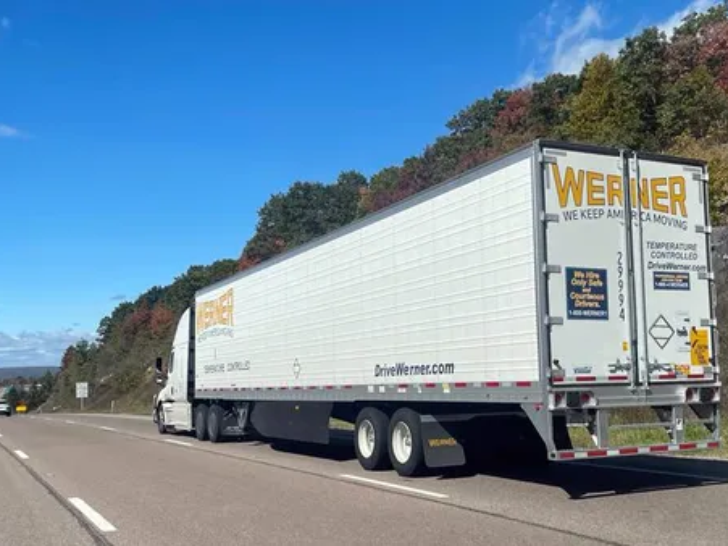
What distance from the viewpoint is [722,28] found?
5819 cm

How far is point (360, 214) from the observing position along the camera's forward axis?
76.5 m

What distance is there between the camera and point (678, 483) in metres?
11.2

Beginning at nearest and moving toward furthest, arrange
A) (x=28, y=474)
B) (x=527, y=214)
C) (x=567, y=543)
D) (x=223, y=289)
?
1. (x=567, y=543)
2. (x=527, y=214)
3. (x=28, y=474)
4. (x=223, y=289)

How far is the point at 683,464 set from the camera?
524 inches

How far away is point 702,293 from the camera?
1144cm

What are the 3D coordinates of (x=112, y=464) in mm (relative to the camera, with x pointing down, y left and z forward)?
(3628, 4773, 16182)

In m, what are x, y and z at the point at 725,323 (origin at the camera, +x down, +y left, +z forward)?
(1.21, -8.57, 21.02)

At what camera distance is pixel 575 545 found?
25.2 feet

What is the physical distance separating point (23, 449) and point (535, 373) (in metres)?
15.3

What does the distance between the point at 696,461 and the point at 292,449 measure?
8701 millimetres

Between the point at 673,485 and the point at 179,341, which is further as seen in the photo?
the point at 179,341

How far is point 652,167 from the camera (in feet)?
37.1

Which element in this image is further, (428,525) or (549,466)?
(549,466)

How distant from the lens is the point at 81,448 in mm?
20921

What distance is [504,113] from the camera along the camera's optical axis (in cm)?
6740

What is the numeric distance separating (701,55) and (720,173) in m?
31.9

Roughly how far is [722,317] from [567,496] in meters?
12.7

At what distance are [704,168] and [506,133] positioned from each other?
53.9m

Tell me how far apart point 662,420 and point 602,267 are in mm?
2158

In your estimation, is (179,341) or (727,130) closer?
(179,341)

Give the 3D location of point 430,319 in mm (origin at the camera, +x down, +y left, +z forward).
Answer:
(651, -933, 12314)

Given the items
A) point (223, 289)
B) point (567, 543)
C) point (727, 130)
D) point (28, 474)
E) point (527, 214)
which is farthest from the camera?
point (727, 130)
